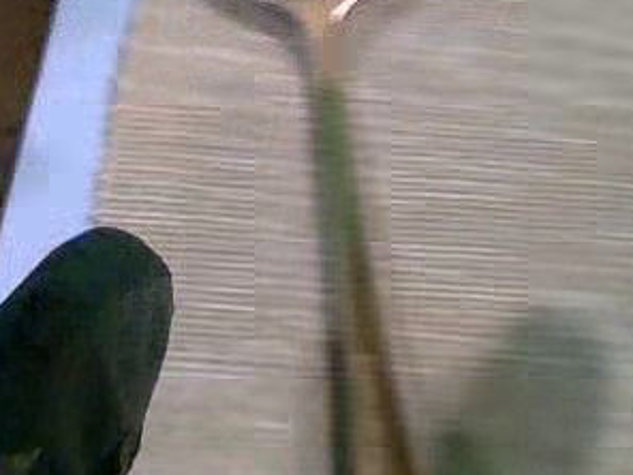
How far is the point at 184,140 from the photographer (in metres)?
0.150

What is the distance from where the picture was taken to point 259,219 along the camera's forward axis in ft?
0.469

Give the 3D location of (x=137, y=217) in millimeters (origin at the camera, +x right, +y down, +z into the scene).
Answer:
(-29, -3, 145)

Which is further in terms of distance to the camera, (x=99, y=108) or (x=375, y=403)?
(x=99, y=108)

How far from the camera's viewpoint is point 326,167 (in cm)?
14.6

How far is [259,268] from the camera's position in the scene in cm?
14.0

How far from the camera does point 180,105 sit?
0.500 feet

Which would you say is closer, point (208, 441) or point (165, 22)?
point (208, 441)

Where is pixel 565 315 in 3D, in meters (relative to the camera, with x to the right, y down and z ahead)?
(0.039, 0.012, 0.134)

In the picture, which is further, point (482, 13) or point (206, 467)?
point (482, 13)

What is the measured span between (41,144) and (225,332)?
48mm

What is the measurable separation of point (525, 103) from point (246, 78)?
0.049 m

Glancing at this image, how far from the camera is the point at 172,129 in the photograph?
151 millimetres

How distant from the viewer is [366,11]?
0.156 m

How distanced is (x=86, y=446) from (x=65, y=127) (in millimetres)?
89

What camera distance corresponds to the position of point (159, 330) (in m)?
0.099

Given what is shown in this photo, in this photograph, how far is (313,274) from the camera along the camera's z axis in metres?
0.139

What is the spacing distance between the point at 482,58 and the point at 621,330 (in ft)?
0.176

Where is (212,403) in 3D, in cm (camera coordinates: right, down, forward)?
(-1.5, 2.5, 13.2)

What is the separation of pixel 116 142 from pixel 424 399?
6.8 centimetres

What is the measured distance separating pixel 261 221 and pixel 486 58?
50mm
